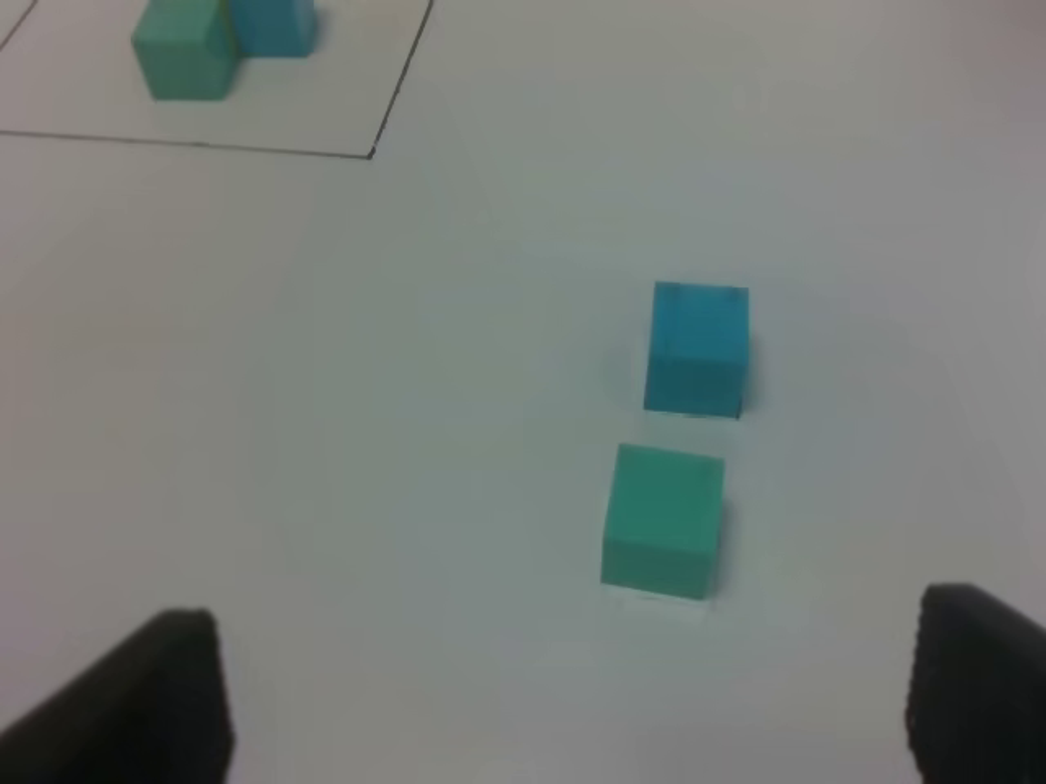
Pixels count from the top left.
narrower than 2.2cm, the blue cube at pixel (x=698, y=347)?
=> No
